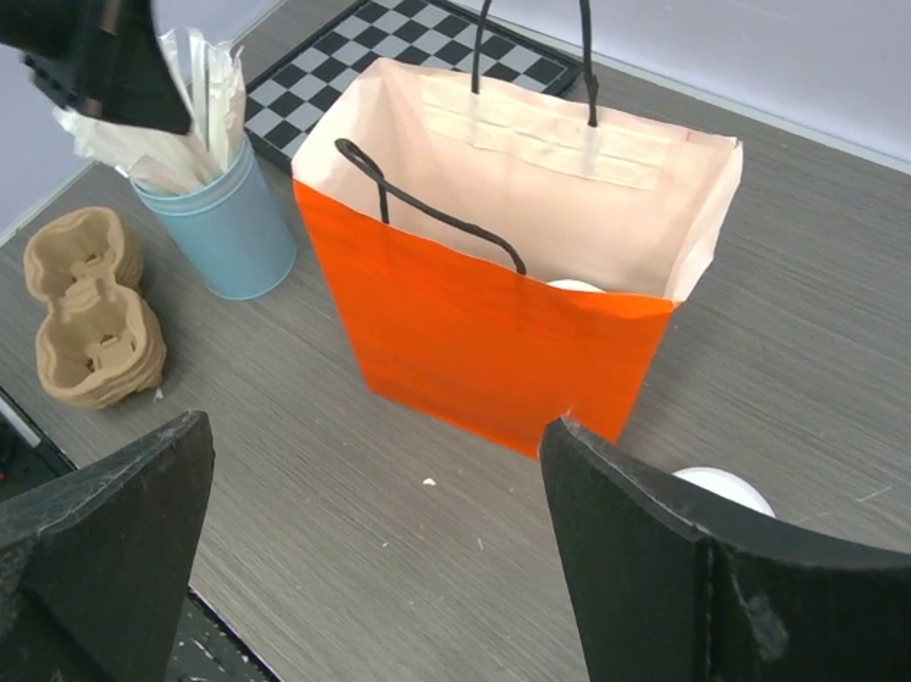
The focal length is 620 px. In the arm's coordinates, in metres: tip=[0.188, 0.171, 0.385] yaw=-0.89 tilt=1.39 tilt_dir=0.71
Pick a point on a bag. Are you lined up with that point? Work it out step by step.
Bag: pixel (487, 190)
Where the gripper would land, going straight down: (460, 615)
Offset right in the image ≈ 0.042 m
Offset up in the image ≈ 0.250 m
Image right, in the arm's axes = (cos(yaw), sin(yaw)) = (cos(-0.89), sin(-0.89)) = (0.629, -0.777)
Image up, in the arm's axes = (-sin(yaw), cos(yaw)) = (0.777, 0.629)
Move = offset right × image right + offset up × image up = 0.042 × (0.629, -0.777) + 0.250 × (0.777, 0.629) = (0.221, 0.125) m
Target = tip + move = (0.188, 0.171) + (0.221, 0.125) = (0.409, 0.296) m
Length of the move = √(0.221² + 0.125²) = 0.254 m
Lined up (within 0.02 m)? 0.254 ≥ 0.02, so no
